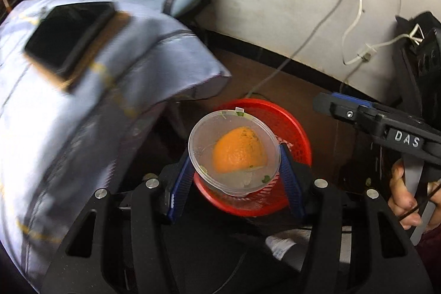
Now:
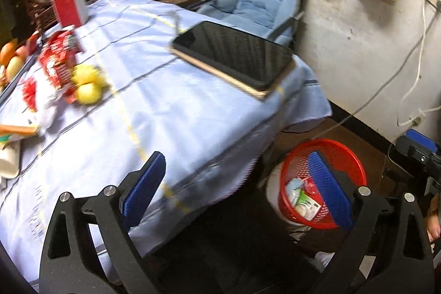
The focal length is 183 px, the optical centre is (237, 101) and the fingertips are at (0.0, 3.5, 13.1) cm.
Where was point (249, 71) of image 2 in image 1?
[60, 56]
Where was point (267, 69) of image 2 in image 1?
[77, 44]
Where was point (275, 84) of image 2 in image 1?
[87, 61]
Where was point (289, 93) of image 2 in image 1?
[123, 65]
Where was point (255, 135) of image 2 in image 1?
[78, 144]
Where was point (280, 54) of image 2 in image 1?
[99, 15]
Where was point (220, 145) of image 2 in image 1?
[38, 169]
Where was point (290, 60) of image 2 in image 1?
[111, 18]
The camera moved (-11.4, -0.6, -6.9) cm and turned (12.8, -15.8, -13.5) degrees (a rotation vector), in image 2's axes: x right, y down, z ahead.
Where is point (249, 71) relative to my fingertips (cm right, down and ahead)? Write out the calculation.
Same point in image 1: (60, 56)
Lens distortion: too large to triangulate
Estimated depth ≈ 19.5 cm
Right of the camera = (x - centre x) * depth / focal length = (249 - 237) * 19.5 / 183 = 1.3 cm
Down from the camera = (y - centre y) * depth / focal length = (71 - 101) * 19.5 / 183 = -3.2 cm
From the fingertips = (right, down, depth) - fingertips = (1.3, -3.2, 19.5) - (0.0, 3.5, 13.1) = (1.3, -6.7, 6.4) cm
Would the fingertips close on that exact spot? no
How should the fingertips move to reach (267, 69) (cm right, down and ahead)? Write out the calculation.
Same point in image 1: (77, 44)
Lens distortion: too large to triangulate
Estimated depth ≈ 19.6 cm
Right of the camera ≈ 3.3 cm
Down from the camera ≈ -3.6 cm
From the fingertips = (right, down, depth) - fingertips = (3.3, -3.6, 19.6) - (0.0, 3.5, 13.1) = (3.3, -7.1, 6.5) cm
Would the fingertips close on that exact spot? no
